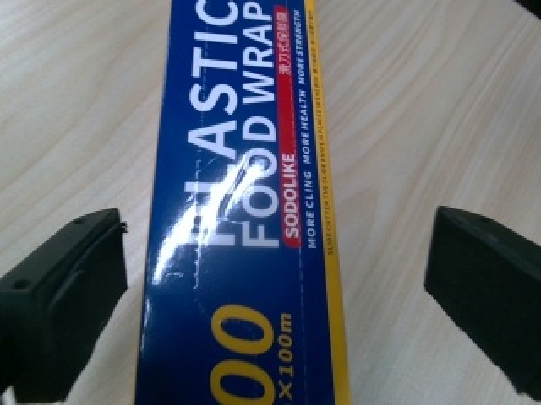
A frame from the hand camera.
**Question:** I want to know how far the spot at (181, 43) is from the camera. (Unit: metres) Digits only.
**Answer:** 0.160

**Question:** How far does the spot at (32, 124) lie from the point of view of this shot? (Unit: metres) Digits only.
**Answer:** 0.144

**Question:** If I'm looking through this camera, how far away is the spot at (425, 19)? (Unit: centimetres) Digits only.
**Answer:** 22.7

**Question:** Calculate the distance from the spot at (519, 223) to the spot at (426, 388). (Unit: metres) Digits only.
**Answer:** 0.098

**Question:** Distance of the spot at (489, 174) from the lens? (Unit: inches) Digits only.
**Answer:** 7.8

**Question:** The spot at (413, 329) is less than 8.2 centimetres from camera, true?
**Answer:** No.

